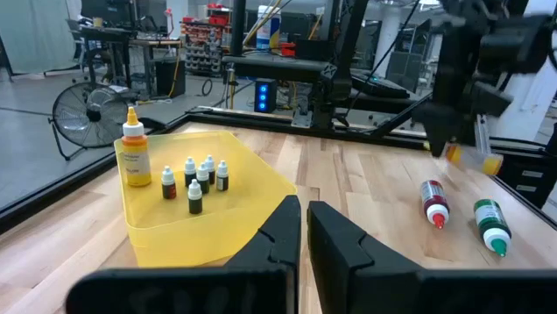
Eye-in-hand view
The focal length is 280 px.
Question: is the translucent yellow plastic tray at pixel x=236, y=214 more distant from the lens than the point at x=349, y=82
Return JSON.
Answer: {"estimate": false}

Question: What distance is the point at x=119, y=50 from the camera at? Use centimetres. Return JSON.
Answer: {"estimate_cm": 373.4}

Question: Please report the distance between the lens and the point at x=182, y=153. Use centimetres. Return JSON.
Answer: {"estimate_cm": 55.1}

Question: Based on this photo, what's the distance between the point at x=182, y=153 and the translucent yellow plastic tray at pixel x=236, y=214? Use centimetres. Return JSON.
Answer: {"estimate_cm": 27.1}

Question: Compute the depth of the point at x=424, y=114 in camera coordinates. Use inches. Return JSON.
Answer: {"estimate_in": 19.1}

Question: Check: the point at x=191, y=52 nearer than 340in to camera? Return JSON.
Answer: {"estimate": true}

